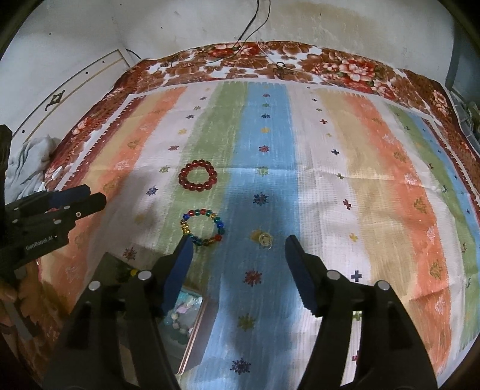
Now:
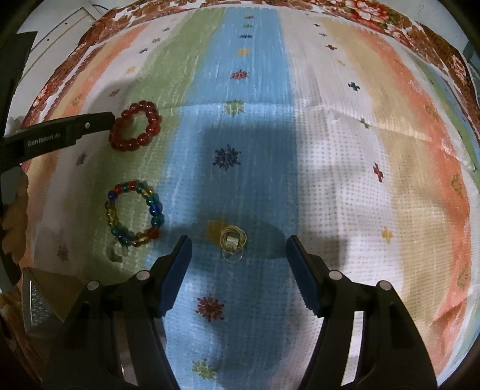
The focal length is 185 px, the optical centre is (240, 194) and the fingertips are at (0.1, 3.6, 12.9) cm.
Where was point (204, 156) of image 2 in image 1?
[247, 198]
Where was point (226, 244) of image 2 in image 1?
[262, 241]
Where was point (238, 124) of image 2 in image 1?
[266, 181]
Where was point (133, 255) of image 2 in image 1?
[201, 252]
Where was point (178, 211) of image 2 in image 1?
[234, 226]
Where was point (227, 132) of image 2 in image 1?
[259, 185]
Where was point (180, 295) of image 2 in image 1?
[234, 272]
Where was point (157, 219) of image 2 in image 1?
[222, 230]
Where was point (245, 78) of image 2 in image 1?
[268, 151]
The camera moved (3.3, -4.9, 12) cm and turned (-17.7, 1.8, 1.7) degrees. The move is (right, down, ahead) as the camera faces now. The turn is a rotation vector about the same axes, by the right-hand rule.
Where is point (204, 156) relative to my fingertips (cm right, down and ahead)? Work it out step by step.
Match in image 1: (247, 198)
Lens distortion: small
Without the rotation = (247, 198) rotated by (17.7, -1.8, -1.7) degrees = (241, 139)
Parallax in x = 241 - 204 = 37 px
Pixels from centre = 241 - 240 = 1 px
Depth = (focal length · move right - pixels from centre · move ahead) / parallax = (185 · 3.3 - 1 · 12) / 37 = (610.5 - 12) / 37 = 598.5 / 37 = 16.2 cm
Right of the camera = (x - centre x) · depth / focal length = (204 - 240) · 16.2 / 185 = -3.2 cm
Down from the camera = (y - centre y) · depth / focal length = (156 - 194) · 16.2 / 185 = -3.3 cm
Offset = (right, down, depth) - fingertips = (-3.2, -3.3, 16.2) - (0.1, 3.6, 12.9) = (-3.3, -6.9, 3.3) cm
If I closed now, would that point be between the fingertips? no
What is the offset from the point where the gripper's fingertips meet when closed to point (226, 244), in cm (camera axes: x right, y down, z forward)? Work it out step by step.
Match in image 1: (262, 241)
Lens distortion: small
Without the rotation = (262, 241) rotated by (17.7, -1.8, -1.7) degrees = (256, 182)
Parallax in y = 182 - 244 = -62 px
Pixels from centre = 182 - 194 = -12 px
Depth = (focal length · move down - pixels from centre · move ahead) / parallax = (185 · (-4.9) - (-12) · 12) / (-62) = (-906.5 - (-144)) / (-62) = -762.5 / (-62) = 12.3 cm
Right of the camera = (x - centre x) · depth / focal length = (226 - 240) · 12.3 / 185 = -0.9 cm
Down from the camera = (y - centre y) · depth / focal length = (244 - 194) · 12.3 / 185 = 3.3 cm
Offset = (right, down, depth) - fingertips = (-0.9, 3.3, 12.3) - (0.1, 3.6, 12.9) = (-1.0, -0.3, -0.6) cm
If I closed now, would that point be between the fingertips? yes
